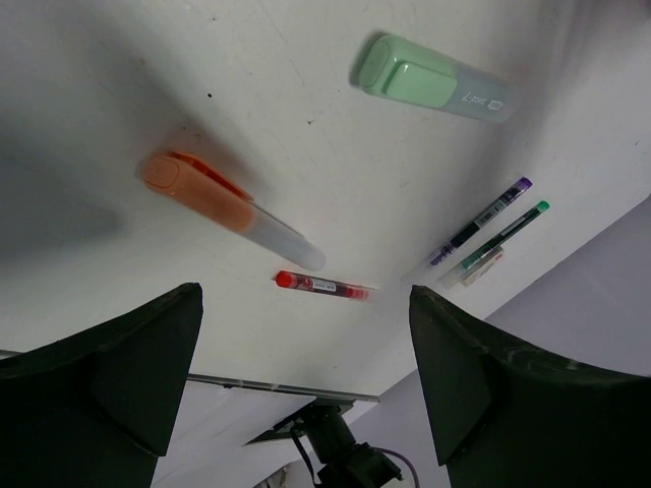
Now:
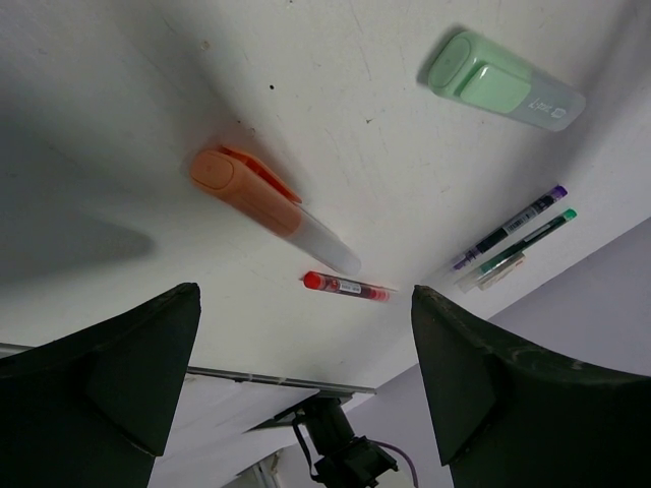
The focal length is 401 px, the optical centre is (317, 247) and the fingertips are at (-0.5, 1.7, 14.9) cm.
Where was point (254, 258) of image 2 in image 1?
[222, 259]
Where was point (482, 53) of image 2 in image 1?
[400, 53]
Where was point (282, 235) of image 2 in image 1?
[236, 230]
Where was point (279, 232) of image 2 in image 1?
[232, 227]
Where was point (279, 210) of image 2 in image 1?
[229, 207]
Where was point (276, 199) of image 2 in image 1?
[224, 196]
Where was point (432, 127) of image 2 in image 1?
[375, 125]
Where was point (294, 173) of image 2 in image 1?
[245, 174]
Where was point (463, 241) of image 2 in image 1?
[436, 236]
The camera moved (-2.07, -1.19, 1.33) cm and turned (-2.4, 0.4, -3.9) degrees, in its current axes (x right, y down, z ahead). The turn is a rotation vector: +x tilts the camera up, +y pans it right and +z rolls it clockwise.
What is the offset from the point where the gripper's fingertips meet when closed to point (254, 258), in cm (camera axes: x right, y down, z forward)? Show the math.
Match in image 1: (222, 259)
Lens distortion: small
Corrected for the turn = (222, 259) rotated by (2.4, -0.4, 3.9) degrees = (219, 236)
Shift in x = 219 - 254 = -35 px
Pixels from centre = 219 - 317 = -98 px
Depth = (focal length * move right - pixels from centre * move ahead) / shift = (401 * (-2.07) - (-98) * 1.33) / (-35) = (-830.07 - (-130.34)) / (-35) = -699.73 / (-35) = 20.0 cm
Right of the camera = (x - centre x) * depth / focal length = (254 - 317) * 20.0 / 401 = -3.1 cm
Down from the camera = (y - centre y) * depth / focal length = (258 - 247) * 20.0 / 401 = 0.5 cm
From the fingertips = (right, down, depth) - fingertips = (-3.1, 0.5, 20.0) - (-0.5, 1.7, 14.9) = (-2.6, -1.2, 5.1) cm
Between the fingers? no
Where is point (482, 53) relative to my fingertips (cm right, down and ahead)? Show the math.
Match in image 1: (400, 53)
Lens distortion: small
Corrected for the turn = (400, 53) rotated by (2.4, -0.4, 3.9) degrees = (413, 38)
Shift in x = 413 - 482 = -69 px
Pixels from centre = 413 - 317 = 96 px
Depth = (focal length * move right - pixels from centre * move ahead) / shift = (401 * (-2.07) - 96 * 1.33) / (-69) = (-830.07 - 127.68) / (-69) = -957.75 / (-69) = 13.9 cm
Right of the camera = (x - centre x) * depth / focal length = (482 - 317) * 13.9 / 401 = 5.7 cm
Down from the camera = (y - centre y) * depth / focal length = (53 - 247) * 13.9 / 401 = -6.7 cm
From the fingertips = (right, down, depth) - fingertips = (5.7, -6.7, 13.9) - (-0.5, 1.7, 14.9) = (6.2, -8.4, -1.0) cm
Between the fingers? no
